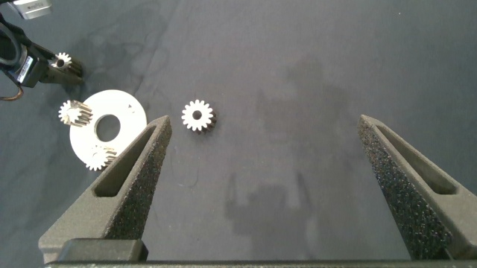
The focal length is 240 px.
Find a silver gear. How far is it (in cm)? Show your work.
Location: (103, 155)
Endpoints: (96, 170), (106, 147)
Span in the image = √((106 − 96)² + (170 − 147)²) = 25 px
Actual span ≈ 3.8 cm
Distance = focal length × actual span / span in the image = 240 × 3.8 / 25 = 36.5 cm
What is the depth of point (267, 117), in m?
0.40
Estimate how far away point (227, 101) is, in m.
0.41
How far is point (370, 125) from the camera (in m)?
0.11
